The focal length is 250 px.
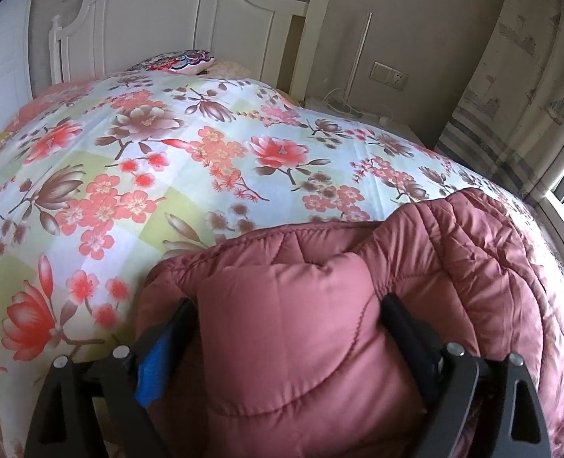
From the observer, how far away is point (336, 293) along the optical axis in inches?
3.97

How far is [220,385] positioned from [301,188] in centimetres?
21.1

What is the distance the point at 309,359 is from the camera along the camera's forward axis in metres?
0.08

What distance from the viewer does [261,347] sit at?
0.08 metres

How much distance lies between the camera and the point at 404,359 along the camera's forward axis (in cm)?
8.1

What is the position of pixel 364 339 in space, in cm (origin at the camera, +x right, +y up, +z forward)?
(3.4, -4.6, 9.1)

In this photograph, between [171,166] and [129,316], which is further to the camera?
[171,166]

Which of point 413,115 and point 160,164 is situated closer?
point 160,164

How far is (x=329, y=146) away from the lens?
333mm

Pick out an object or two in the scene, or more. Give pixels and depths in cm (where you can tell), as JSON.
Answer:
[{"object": "pink quilted coat", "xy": [468, 259]}, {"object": "bed", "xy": [192, 24]}, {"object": "patterned pillow", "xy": [184, 60], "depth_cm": 64.3}, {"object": "floral cover", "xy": [176, 160], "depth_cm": 20.7}]

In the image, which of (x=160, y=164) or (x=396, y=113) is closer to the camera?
(x=160, y=164)

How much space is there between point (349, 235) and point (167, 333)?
111 mm

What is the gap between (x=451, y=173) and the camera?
38.6 cm

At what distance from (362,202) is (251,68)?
95.9cm

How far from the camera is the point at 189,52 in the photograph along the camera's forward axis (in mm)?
700

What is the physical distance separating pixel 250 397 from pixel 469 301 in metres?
0.12

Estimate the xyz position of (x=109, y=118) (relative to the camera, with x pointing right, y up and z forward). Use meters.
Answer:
(-0.192, 0.124, 0.205)

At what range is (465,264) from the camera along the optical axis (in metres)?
0.12
